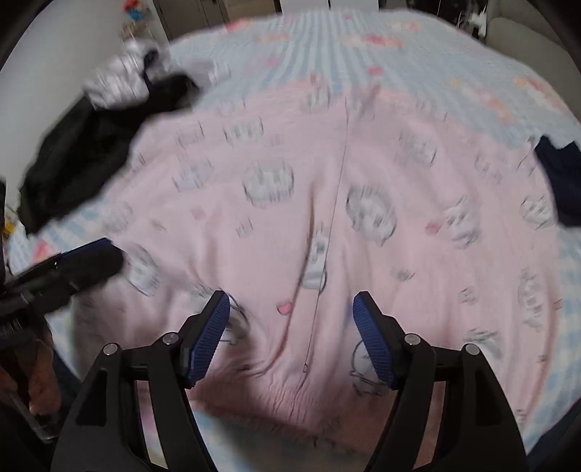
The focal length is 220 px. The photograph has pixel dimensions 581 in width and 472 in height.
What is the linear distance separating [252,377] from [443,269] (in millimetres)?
137

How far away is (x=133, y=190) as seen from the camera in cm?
20.8

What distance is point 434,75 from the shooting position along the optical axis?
28.5 cm

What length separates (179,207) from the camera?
18.0cm

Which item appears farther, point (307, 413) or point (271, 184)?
point (271, 184)

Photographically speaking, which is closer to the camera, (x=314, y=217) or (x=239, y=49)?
(x=314, y=217)

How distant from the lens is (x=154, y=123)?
0.267 m

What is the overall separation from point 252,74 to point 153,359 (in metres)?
0.462

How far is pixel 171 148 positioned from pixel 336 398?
0.295m

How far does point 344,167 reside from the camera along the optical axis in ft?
0.565

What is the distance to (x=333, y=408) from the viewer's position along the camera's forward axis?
0.311 ft

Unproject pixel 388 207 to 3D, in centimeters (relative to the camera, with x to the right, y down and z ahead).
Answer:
(7.2, -2.2, 14.9)

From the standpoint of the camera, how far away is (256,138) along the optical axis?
209 millimetres

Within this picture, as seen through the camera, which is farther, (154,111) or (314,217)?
(154,111)

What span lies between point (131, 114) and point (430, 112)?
17.07 inches

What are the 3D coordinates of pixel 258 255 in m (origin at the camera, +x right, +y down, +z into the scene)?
(-0.020, 0.011, 0.145)

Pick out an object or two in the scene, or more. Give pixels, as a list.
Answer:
- bed (399, 55)
- dark blue cloth (561, 182)

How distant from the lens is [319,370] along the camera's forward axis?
107 mm
